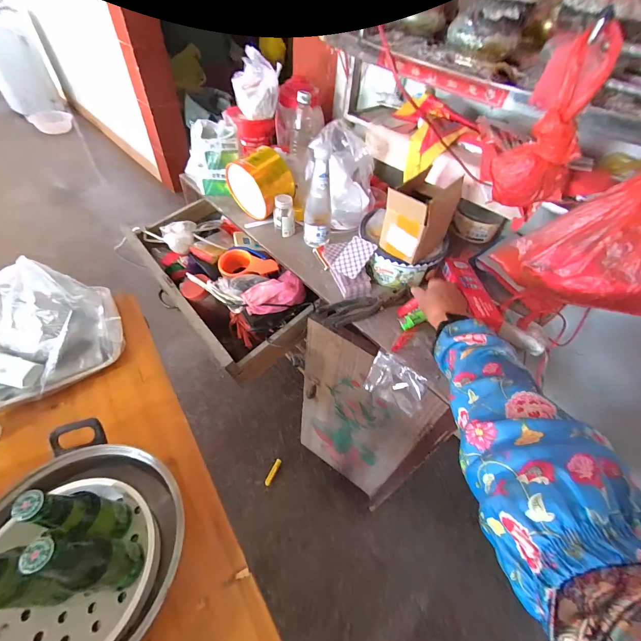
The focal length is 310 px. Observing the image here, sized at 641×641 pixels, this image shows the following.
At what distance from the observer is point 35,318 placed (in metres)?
0.564

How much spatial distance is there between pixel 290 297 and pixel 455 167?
1.377 ft

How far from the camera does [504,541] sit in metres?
0.236

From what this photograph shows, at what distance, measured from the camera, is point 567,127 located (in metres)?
0.343

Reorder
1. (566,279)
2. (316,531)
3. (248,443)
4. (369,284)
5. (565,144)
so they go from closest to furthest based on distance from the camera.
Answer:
1. (565,144)
2. (566,279)
3. (369,284)
4. (316,531)
5. (248,443)

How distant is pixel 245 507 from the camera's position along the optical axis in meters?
1.144

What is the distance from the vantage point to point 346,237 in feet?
2.351

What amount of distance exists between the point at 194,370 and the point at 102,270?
0.781 m

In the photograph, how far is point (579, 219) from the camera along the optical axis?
0.405m

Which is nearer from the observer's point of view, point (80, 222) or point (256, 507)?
point (256, 507)

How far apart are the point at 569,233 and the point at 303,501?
117.4 centimetres

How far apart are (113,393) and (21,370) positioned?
0.529 feet

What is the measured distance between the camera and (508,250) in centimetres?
49.2

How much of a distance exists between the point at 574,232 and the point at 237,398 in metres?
1.279

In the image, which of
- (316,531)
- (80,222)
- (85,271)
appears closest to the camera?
(316,531)

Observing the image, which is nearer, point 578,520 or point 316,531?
point 578,520

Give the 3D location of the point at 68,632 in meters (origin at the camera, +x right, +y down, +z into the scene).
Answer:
(-0.319, 0.395, 0.401)

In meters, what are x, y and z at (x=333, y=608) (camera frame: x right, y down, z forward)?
(0.041, 0.919, 1.001)

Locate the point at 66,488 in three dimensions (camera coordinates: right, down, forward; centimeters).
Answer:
(-35.2, 23.3, 43.4)

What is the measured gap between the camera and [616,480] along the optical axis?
212mm

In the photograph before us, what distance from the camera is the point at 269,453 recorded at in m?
1.258

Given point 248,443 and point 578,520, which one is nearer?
point 578,520

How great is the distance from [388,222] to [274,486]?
1082 mm
